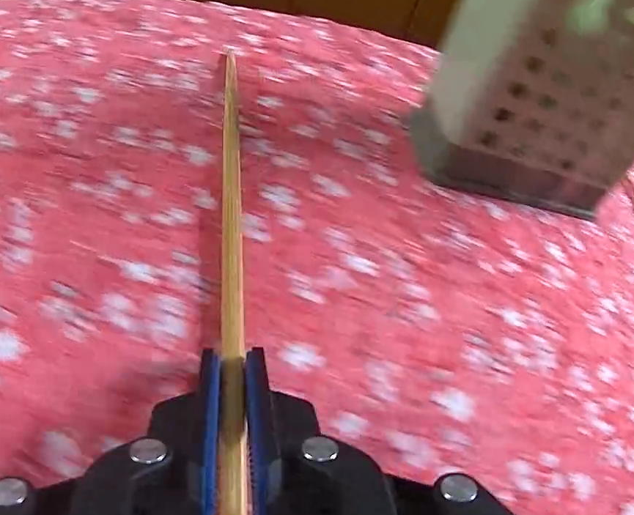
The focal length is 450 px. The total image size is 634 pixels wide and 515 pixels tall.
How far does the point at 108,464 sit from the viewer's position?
6.2cm

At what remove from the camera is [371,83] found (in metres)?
0.25

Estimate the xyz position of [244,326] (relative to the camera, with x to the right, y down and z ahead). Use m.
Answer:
(-0.022, 0.021, 0.138)

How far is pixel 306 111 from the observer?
0.22 metres

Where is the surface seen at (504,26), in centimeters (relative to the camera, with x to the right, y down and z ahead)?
(7.7, -8.8, 14.9)

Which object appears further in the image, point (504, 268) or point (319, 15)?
point (319, 15)

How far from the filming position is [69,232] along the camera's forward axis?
13.9 centimetres

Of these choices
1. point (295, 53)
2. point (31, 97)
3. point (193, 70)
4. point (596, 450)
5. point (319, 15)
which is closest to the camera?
point (596, 450)

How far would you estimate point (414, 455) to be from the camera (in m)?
0.13

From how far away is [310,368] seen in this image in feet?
0.45

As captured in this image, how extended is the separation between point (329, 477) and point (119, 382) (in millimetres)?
76

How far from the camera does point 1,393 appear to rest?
0.330 feet

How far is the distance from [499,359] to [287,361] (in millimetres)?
82

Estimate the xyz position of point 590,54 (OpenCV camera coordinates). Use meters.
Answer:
(0.119, -0.082, 0.150)

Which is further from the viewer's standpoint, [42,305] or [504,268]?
[504,268]

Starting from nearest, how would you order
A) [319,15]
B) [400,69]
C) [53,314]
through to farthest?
[53,314] → [400,69] → [319,15]

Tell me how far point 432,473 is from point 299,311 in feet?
0.22

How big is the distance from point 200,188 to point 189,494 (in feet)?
0.41

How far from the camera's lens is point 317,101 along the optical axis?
22.4 cm

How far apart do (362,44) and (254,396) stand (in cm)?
25.9

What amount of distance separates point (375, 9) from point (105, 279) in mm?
1349

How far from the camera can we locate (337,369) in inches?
5.44

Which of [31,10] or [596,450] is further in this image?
[31,10]
